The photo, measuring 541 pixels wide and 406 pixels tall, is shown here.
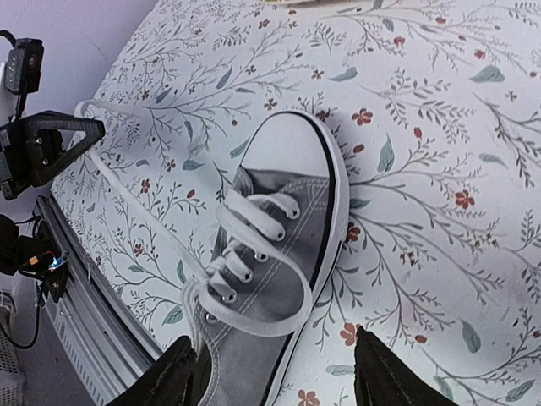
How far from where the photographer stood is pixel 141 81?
41.3cm

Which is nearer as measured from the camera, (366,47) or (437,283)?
(437,283)

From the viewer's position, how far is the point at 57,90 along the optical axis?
1.619ft

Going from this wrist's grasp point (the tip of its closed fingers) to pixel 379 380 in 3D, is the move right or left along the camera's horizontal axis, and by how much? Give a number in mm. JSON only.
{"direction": "right", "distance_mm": 31}

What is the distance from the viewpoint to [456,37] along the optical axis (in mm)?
198

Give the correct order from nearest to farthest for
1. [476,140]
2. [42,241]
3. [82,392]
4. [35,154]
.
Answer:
[476,140], [35,154], [82,392], [42,241]

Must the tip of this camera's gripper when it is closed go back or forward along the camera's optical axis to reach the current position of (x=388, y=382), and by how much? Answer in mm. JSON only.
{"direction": "back", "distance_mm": 29}

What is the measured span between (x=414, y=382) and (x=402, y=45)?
10.46 inches

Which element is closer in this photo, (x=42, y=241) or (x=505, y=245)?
(x=505, y=245)

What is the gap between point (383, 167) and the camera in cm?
20.5

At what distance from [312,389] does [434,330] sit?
0.319 feet

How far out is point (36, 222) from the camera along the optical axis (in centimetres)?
47.0

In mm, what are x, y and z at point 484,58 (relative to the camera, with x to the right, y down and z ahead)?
(185, -124, 182)

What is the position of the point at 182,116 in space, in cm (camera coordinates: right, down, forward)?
(-10.9, -10.3, 32.9)

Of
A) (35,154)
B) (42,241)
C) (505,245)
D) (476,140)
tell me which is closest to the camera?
(505,245)

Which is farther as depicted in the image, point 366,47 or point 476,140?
point 366,47

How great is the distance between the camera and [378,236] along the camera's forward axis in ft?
0.633

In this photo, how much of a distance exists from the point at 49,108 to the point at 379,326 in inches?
28.36

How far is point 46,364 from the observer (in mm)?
359

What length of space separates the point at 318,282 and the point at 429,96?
0.560 ft

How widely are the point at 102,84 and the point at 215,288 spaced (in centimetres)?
56.1

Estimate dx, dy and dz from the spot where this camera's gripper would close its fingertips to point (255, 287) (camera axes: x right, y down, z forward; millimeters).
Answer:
(-11, -1, 75)

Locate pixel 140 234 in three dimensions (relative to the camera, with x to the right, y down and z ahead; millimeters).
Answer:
(-150, 38, 306)

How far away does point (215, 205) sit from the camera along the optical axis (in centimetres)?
26.6

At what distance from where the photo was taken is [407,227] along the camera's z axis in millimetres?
185

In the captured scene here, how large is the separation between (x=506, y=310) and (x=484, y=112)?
147 mm

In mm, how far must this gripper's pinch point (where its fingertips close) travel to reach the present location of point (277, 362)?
99
